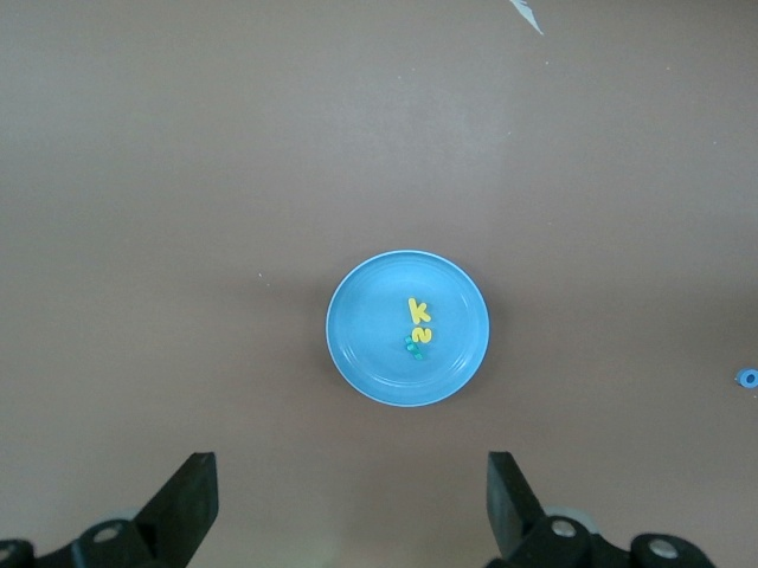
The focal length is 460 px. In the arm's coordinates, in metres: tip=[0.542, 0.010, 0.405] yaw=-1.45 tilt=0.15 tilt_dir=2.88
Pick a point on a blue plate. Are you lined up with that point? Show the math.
Blue plate: pixel (404, 361)
Spot straight below the gripper: (392, 265)
Error right in the image ≈ 0.013 m
Error up in the image ≈ -0.124 m
Image right, in the arm's axes = (cos(yaw), sin(yaw)) = (cos(-1.45), sin(-1.45)) = (0.121, -0.993)
Image up, in the arm's axes = (-sin(yaw), cos(yaw)) = (0.993, 0.121)
Move = error right × image right + error up × image up = 0.013 × (0.121, -0.993) + (-0.124) × (0.993, 0.121) = (-0.122, -0.028) m
Target = tip + move = (0.542, 0.010) + (-0.122, -0.028) = (0.420, -0.018) m
Distance to move = √((-0.122)² + (-0.028)²) = 0.125 m
Lined up (within 0.02 m)? 0.125 ≥ 0.02, so no
